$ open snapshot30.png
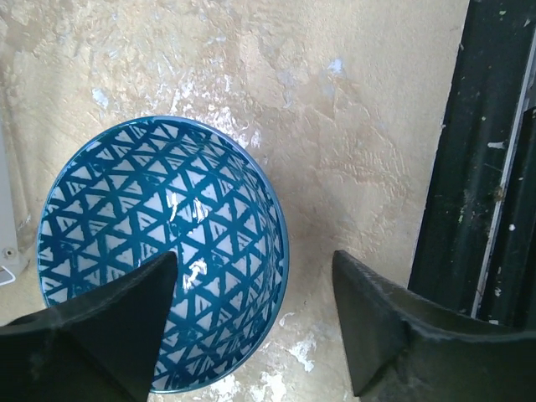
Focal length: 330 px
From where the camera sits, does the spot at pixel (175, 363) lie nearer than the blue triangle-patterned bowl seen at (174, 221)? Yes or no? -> Yes
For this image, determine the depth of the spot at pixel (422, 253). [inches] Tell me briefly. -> About 6.8 inches.
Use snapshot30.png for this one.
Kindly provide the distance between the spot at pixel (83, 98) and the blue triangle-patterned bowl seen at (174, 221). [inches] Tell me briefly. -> Looks like 4.3 inches.
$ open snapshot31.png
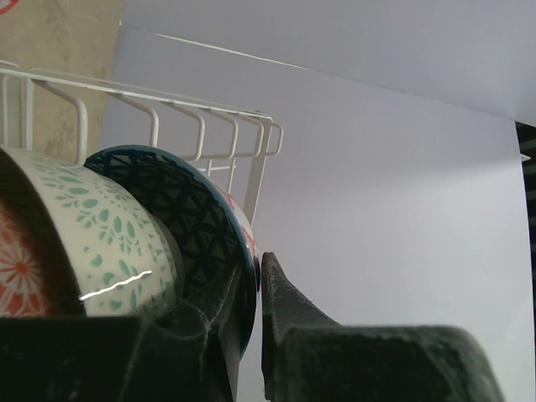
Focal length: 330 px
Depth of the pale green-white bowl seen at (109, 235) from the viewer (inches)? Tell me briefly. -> Around 3.7 inches.
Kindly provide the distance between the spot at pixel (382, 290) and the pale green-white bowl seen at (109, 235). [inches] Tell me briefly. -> Best guess: 24.8 inches.
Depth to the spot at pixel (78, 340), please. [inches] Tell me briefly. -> Depth: 1.3 inches.
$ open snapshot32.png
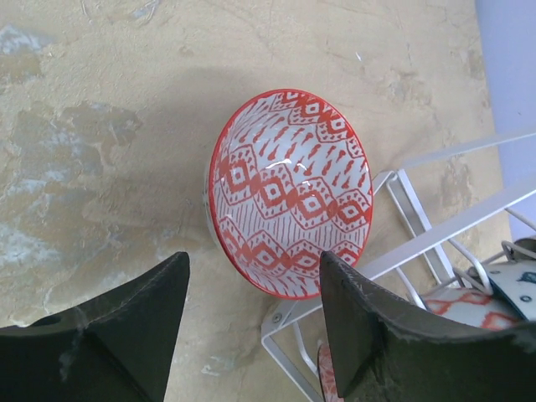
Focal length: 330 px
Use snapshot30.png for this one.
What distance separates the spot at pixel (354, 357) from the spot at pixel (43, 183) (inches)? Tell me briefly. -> Somewhere around 8.6 inches.
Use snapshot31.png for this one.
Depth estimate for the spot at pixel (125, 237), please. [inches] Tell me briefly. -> Around 3.9 inches.
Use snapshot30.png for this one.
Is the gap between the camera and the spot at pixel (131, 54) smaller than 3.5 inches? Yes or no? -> No
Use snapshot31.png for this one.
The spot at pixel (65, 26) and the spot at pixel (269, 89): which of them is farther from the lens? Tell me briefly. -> The spot at pixel (269, 89) sits farther back.
